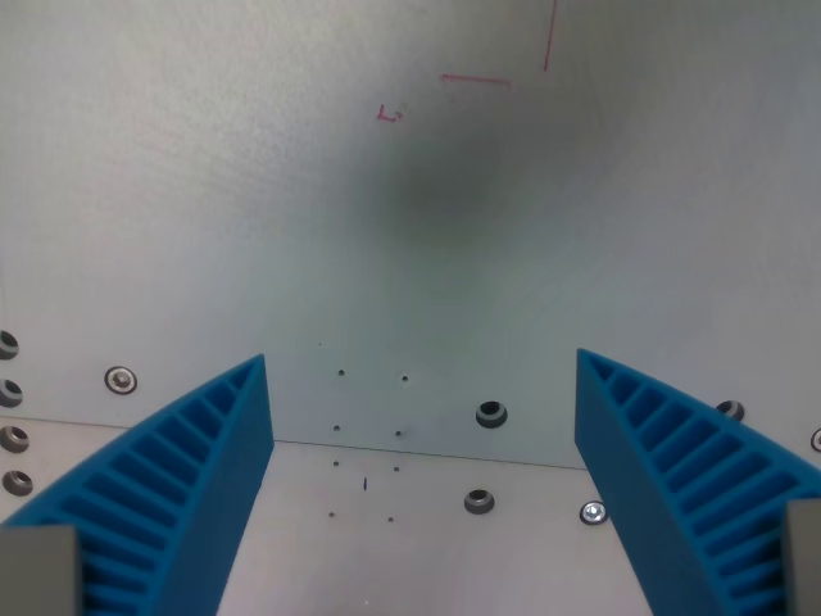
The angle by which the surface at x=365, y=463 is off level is 0°.
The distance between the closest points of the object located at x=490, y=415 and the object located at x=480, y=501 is 46 mm.
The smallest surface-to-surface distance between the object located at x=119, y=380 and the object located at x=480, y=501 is 207 mm.
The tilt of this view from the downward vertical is 24°.
